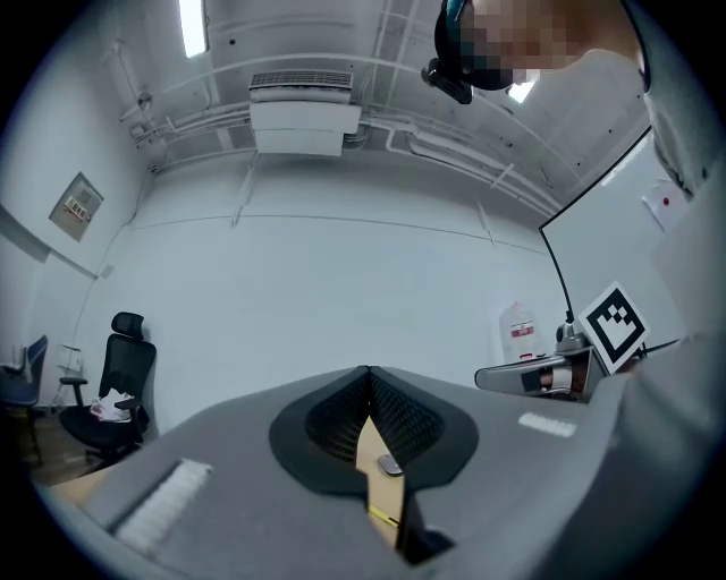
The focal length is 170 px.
- What's the camera's distance to the spot at pixel x=415, y=351 in m? Leave out the unit.
= 1.07
- Quick one: depth of the spot at pixel x=433, y=190 in m? Leave out the unit.
= 1.74
- As seen in the photo, which lies farther from the camera: the spot at pixel x=366, y=156 or the spot at pixel x=372, y=299?
= spot at pixel x=366, y=156
- The spot at pixel x=314, y=164 or the spot at pixel x=318, y=349: which one is nearer the camera?
= spot at pixel x=318, y=349
- What is the depth value of the spot at pixel x=483, y=246 in m? Leave out the unit.
= 1.58
